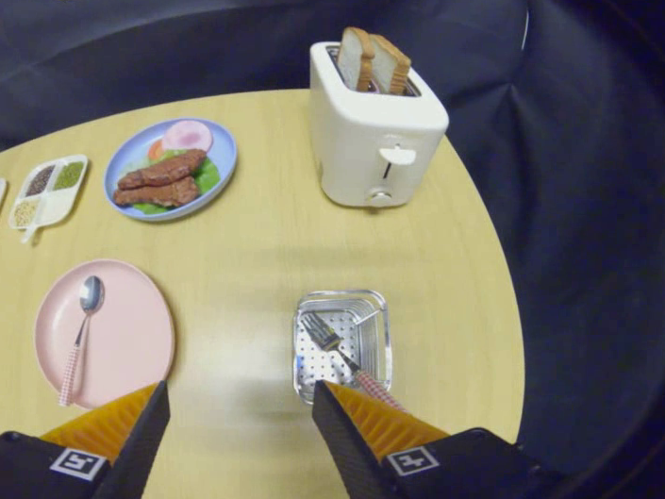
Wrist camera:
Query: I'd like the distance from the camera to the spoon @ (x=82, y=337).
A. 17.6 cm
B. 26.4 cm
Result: B
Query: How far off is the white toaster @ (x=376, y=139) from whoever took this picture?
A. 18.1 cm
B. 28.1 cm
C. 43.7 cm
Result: B
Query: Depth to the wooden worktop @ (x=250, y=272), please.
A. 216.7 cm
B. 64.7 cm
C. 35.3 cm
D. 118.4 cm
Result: C
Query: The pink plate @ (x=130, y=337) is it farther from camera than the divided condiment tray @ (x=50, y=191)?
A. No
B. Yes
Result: A
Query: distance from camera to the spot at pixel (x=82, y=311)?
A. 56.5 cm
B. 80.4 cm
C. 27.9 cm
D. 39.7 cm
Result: C
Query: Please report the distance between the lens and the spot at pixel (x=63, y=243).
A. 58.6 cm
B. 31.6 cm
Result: B
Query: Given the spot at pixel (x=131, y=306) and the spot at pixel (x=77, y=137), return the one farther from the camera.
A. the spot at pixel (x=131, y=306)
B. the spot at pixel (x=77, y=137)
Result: B
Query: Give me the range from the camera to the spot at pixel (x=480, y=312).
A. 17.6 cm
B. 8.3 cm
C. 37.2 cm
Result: C
